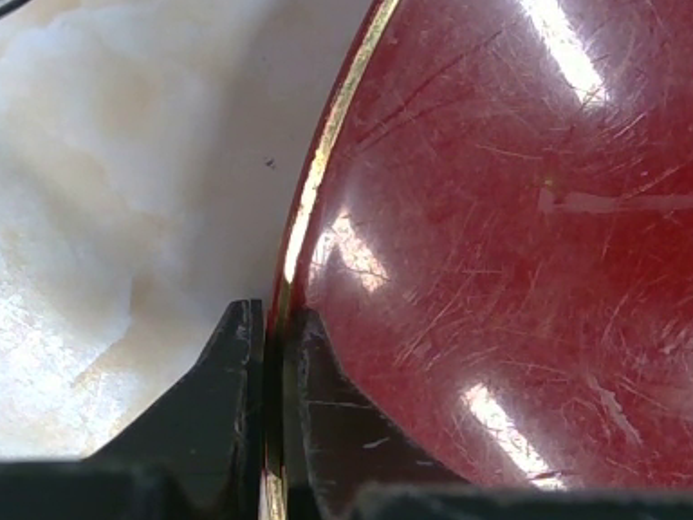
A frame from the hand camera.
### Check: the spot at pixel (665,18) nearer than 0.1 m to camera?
nope

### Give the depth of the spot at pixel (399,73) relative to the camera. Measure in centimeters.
13.4 cm

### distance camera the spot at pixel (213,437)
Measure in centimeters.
8.4 cm

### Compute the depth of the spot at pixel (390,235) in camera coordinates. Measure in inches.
5.7 in

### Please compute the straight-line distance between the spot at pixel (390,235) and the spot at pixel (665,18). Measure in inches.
2.4 in

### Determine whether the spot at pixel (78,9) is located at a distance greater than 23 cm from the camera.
nope

